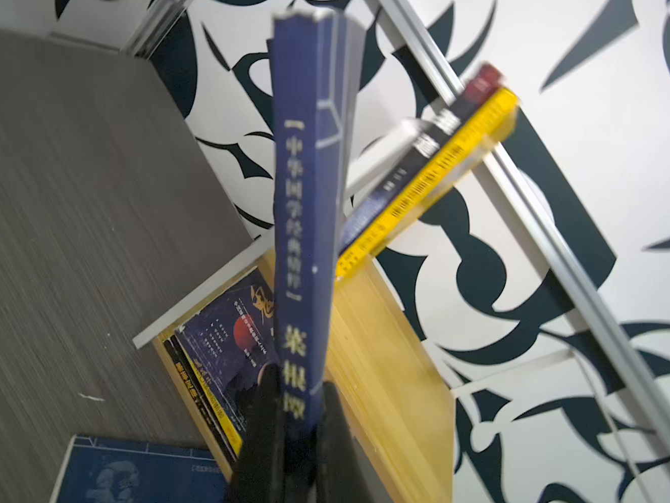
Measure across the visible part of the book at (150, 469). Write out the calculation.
Actual size ≈ 14.6 cm
Endpoints: (60, 469), (219, 469)
Size in the image = 219 - 60 = 159 px
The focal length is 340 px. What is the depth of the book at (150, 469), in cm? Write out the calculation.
Distance = focal length * actual size / size in the image = 340 * 14.6 / 159 = 31.2 cm
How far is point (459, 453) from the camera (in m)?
0.593
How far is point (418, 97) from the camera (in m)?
0.513
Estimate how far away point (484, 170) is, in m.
0.503
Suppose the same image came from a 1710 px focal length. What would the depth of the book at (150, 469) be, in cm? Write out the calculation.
Distance = focal length * actual size / size in the image = 1710 * 14.6 / 159 = 157.0 cm
